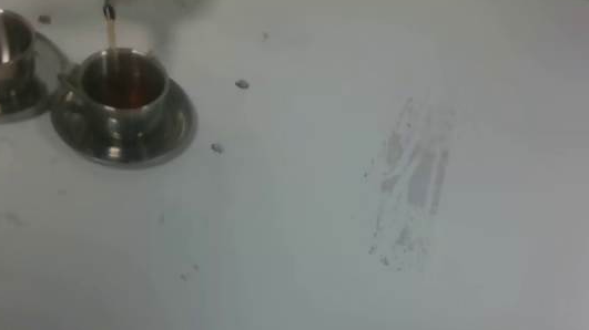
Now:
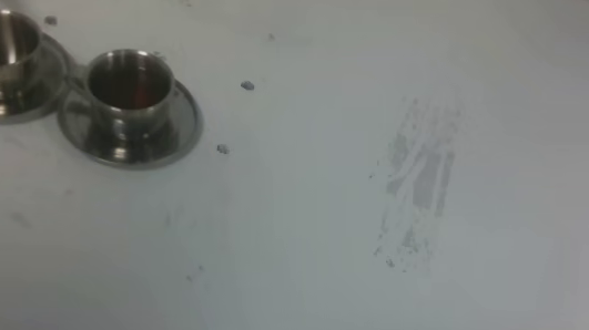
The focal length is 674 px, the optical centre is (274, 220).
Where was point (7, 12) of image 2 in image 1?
[0, 11]
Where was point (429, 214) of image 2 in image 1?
[424, 212]
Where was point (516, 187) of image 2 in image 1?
[510, 185]
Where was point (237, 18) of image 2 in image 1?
[232, 16]
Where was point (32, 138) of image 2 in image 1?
[26, 138]
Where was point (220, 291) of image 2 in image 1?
[214, 290]
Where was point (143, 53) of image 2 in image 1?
[137, 52]
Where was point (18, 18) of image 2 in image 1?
[11, 17]
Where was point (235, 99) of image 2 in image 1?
[230, 97]
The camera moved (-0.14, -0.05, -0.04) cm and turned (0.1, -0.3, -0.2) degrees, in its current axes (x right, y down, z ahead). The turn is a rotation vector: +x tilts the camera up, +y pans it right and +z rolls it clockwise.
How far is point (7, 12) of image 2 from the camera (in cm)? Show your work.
Same point in image 1: (0, 11)
Lens distortion: small
With the camera's turn undone = (0, 11) rotated by (-0.1, 0.3, 0.2) degrees = (5, 12)
Shift in x = 5 - 7 = -2 px, too small to triangulate
Depth ~ 45.1 cm
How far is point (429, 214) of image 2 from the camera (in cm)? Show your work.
Same point in image 1: (424, 212)
Lens distortion: small
With the camera's turn undone = (424, 212) rotated by (-0.1, 0.3, 0.2) degrees = (428, 214)
Shift in x = 428 - 429 = -1 px, too small to triangulate
Depth ~ 47.0 cm
